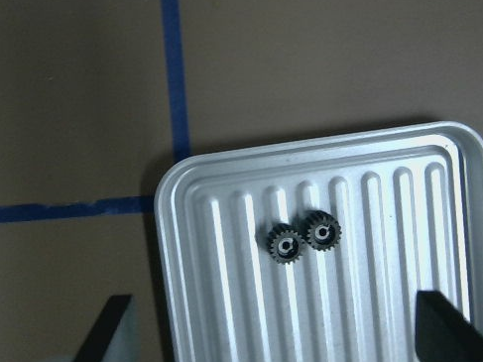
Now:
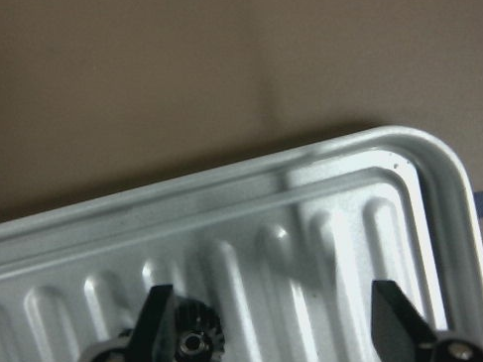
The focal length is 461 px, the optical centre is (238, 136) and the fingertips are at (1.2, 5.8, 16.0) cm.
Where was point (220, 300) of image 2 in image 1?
[337, 211]
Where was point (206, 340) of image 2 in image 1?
[331, 230]
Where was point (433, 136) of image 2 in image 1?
[473, 131]
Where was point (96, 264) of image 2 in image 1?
[270, 182]
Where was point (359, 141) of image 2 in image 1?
[430, 128]
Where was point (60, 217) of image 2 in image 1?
[254, 152]
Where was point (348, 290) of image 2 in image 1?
[410, 215]
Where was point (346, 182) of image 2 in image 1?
[418, 152]
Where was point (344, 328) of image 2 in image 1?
[405, 237]
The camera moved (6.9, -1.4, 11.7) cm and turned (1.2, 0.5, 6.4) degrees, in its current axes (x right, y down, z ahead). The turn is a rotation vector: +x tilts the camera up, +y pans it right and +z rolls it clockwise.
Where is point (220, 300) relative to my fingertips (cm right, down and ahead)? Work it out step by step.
Same point in image 1: (337, 211)
Lens distortion: small
Without the rotation = (337, 211) rotated by (-1.2, -0.5, -6.4) degrees = (341, 209)
Disparity in x = 341 − 220 = 121 px
Pixels from centre = 341 − 238 = 103 px
Depth = (focal length × move right − pixels from centre × move ahead) / disparity = (461 × 6.9 − 103 × 11.7) / 121 = (3180.9 − 1205.1) / 121 = 1975.8 / 121 = 16.3 cm
Right of the camera = (x − centre x) × depth / focal length = (220 − 238) × 16.3 / 461 = -0.6 cm
Down from the camera = (y − centre y) × depth / focal length = (300 − 136) × 16.3 / 461 = 5.8 cm
From the fingertips = (right, down, depth) − fingertips = (-0.6, 5.8, 16.3) − (1.2, 5.8, 16.0) = (-1.8, 0.0, 0.3) cm
Is that point where the fingertips would close? yes
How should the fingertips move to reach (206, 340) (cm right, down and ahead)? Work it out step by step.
Same point in image 1: (331, 230)
Lens distortion: small
Without the rotation = (331, 230) rotated by (-1.2, -0.5, -6.4) degrees = (338, 229)
Disparity in x = 338 − 206 = 132 px
Pixels from centre = 338 − 238 = 100 px
Depth = (focal length × move right − pixels from centre × move ahead) / disparity = (461 × 6.9 − 100 × 11.7) / 132 = (3180.9 − 1170) / 132 = 2010.9 / 132 = 15.2 cm
Right of the camera = (x − centre x) × depth / focal length = (206 − 238) × 15.2 / 461 = -1.1 cm
Down from the camera = (y − centre y) × depth / focal length = (340 − 136) × 15.2 / 461 = 6.7 cm
From the fingertips = (right, down, depth) − fingertips = (-1.1, 6.7, 15.2) − (1.2, 5.8, 16.0) = (-2.3, 0.9, -0.8) cm
Is that point where the fingertips would close? maybe
